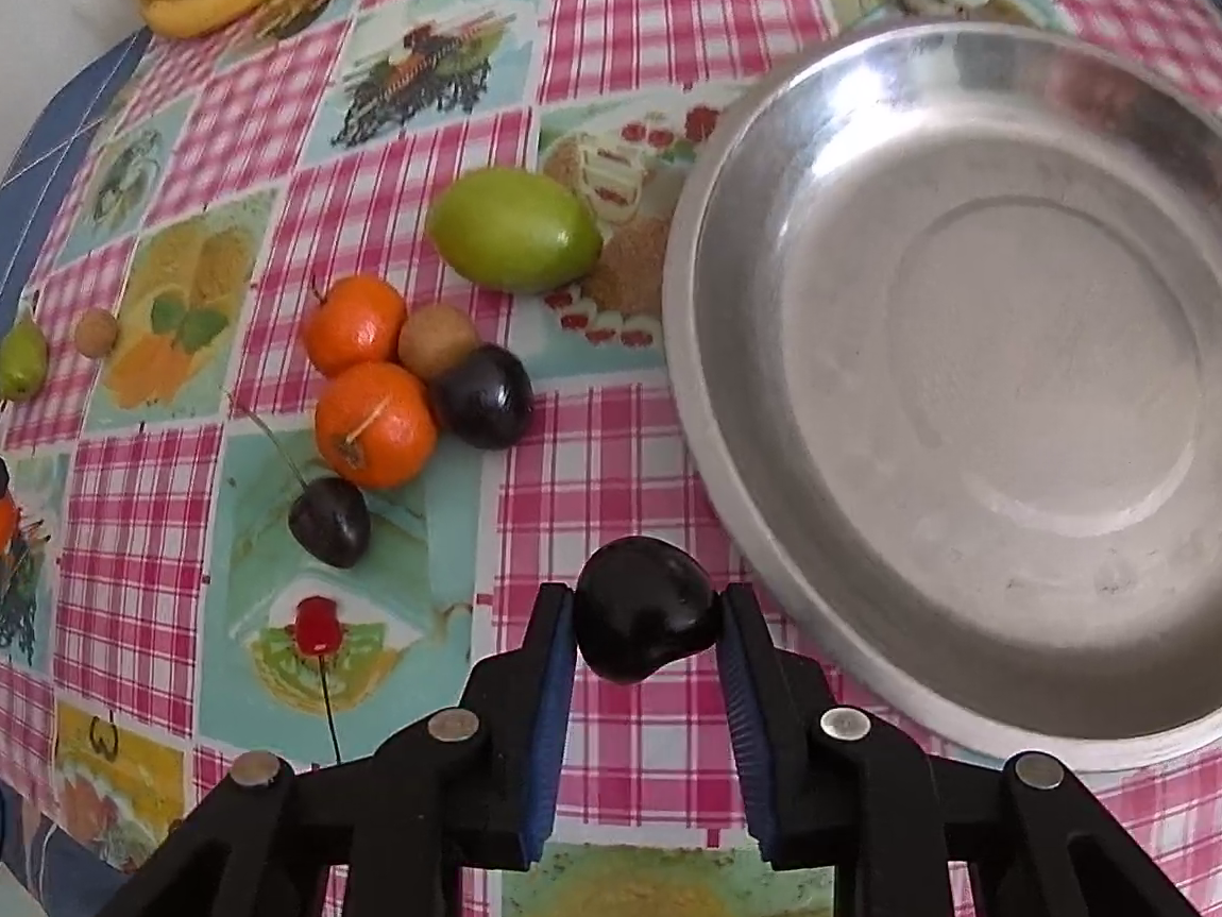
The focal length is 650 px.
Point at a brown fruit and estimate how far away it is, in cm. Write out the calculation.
Position in the image: (438, 336)
Endpoints: (400, 361), (468, 315)
Span in pixels = √((468 - 400)² + (361 - 315)²) = 82 px
Physical span ≈ 2.5 cm
Distance = focal length · physical span / span in pixels = 650 · 2.5 / 82 = 19.8 cm
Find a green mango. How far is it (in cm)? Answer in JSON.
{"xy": [503, 225], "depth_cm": 18.4}
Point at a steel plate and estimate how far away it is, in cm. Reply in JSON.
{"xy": [1016, 374], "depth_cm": 17.2}
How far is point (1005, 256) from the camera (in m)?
0.184
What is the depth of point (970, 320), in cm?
18.0
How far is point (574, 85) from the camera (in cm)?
24.1
